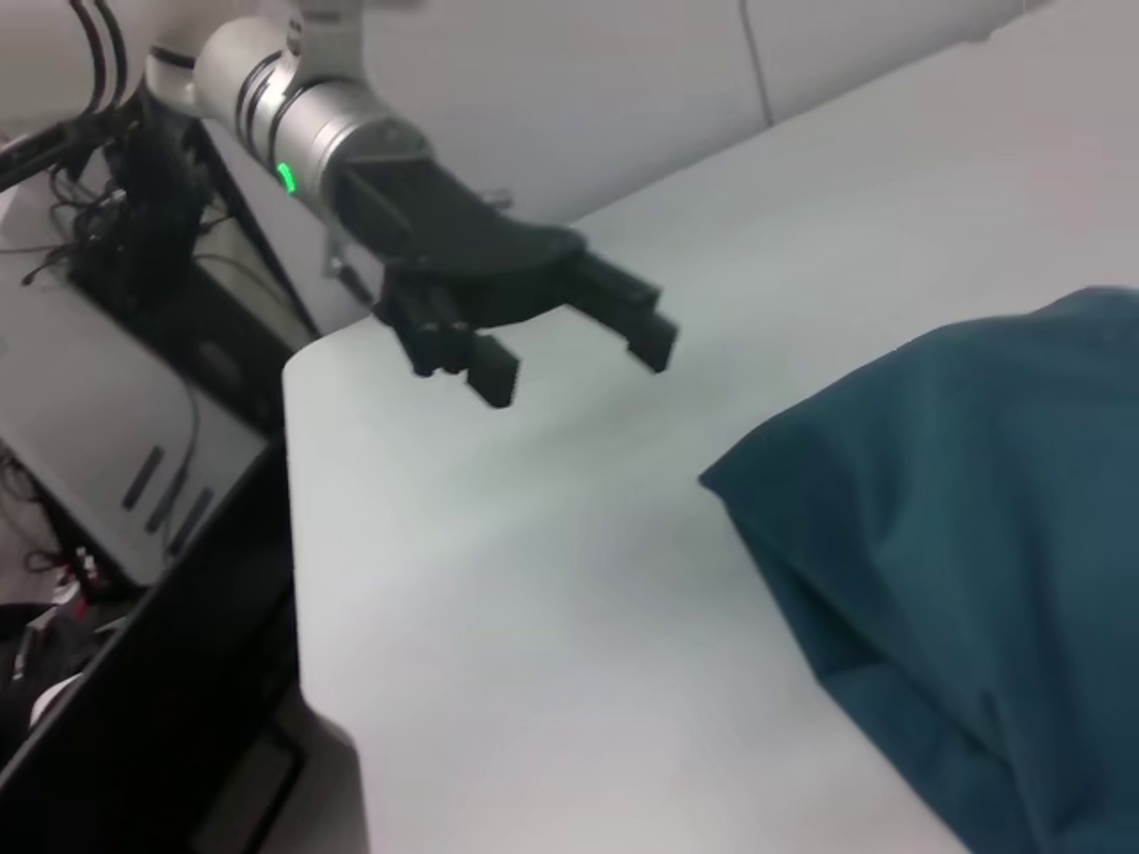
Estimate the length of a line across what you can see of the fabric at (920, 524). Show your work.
True size ≈ 16.7 cm
Edges: (920, 338), (920, 794)
Apparent size = 794 - 338 = 456 px
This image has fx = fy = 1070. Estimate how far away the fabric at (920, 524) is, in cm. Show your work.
Distance from the camera = focal length · true size / apparent size = 1070 · 16.7 / 456 = 39.2 cm
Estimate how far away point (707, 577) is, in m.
0.477
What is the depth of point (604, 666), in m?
0.457
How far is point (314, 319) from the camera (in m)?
0.842
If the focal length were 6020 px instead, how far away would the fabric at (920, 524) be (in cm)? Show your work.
Distance from the camera = focal length · true size / apparent size = 6020 · 16.7 / 456 = 220.5 cm
